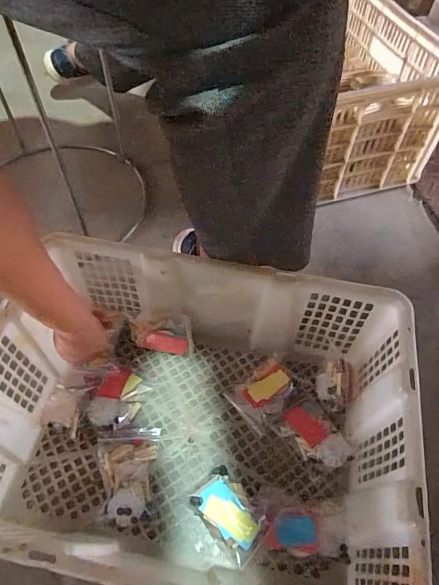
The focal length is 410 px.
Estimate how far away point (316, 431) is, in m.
0.53
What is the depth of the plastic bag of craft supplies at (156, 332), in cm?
61.2
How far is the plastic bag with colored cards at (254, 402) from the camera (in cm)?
58.3
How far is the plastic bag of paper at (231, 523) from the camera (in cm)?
49.6
